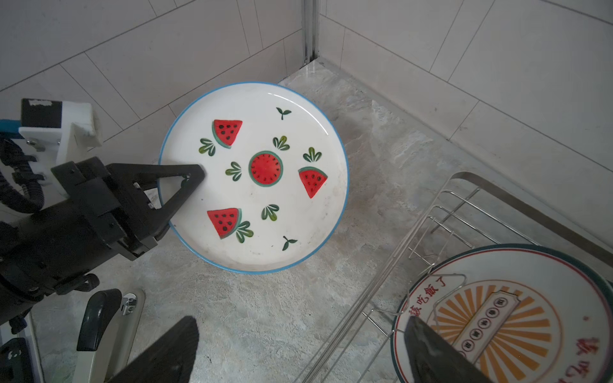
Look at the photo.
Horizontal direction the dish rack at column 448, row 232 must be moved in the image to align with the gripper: left.
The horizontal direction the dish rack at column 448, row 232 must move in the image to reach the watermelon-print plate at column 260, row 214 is left.
